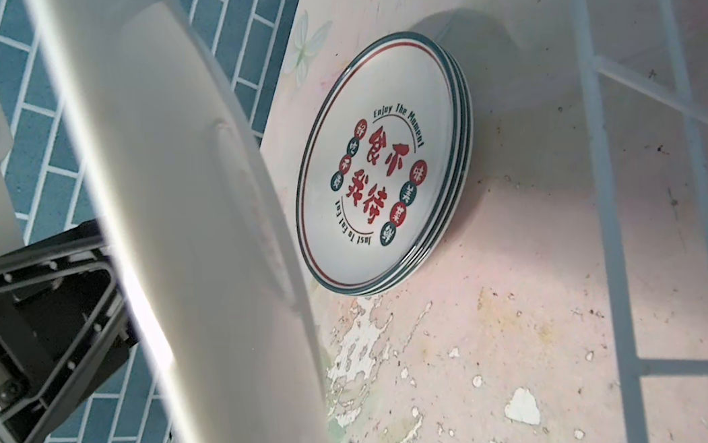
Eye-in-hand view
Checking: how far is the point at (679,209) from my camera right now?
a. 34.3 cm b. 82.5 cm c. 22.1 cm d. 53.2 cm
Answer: c
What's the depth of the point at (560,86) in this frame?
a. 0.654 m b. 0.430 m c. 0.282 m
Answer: c
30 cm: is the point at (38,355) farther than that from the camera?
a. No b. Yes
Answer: a
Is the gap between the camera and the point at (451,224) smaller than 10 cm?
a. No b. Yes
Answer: a
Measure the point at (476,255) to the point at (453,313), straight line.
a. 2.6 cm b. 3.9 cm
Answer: b
